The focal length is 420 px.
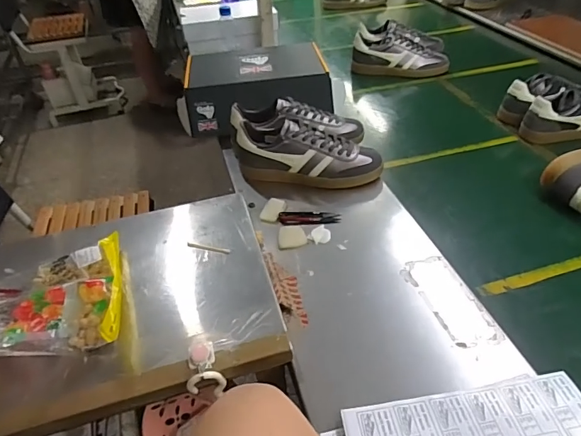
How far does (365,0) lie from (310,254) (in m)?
1.468

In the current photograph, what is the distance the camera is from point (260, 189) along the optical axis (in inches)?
31.16

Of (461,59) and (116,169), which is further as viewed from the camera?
(116,169)

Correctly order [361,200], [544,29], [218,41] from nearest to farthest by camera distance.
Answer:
1. [361,200]
2. [218,41]
3. [544,29]

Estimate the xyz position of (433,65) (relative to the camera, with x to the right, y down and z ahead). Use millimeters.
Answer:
(402, -430, 1172)

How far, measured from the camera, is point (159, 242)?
65.6 centimetres

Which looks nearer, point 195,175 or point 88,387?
point 88,387

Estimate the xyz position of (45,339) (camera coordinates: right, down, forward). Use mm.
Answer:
(-277, 137, 495)

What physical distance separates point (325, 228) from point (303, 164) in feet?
0.463

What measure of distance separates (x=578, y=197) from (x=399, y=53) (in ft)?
2.201

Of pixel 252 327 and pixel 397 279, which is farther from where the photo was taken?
pixel 397 279

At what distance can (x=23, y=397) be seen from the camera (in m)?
0.470

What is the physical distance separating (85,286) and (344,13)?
63.43 inches

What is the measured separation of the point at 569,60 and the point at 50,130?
8.276 ft

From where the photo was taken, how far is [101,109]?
257.1cm

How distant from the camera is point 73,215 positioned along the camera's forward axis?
1.094m

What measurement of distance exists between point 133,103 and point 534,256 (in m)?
2.544

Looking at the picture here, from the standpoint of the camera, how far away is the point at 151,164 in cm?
216.0

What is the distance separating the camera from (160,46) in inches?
94.92

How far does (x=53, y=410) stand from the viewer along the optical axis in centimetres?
46.3

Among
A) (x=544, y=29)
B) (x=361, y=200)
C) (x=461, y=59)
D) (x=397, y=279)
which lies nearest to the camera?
(x=397, y=279)

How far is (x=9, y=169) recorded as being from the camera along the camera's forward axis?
223.4cm

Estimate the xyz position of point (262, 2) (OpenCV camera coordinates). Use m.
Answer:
(-0.079, -0.620, 1.225)
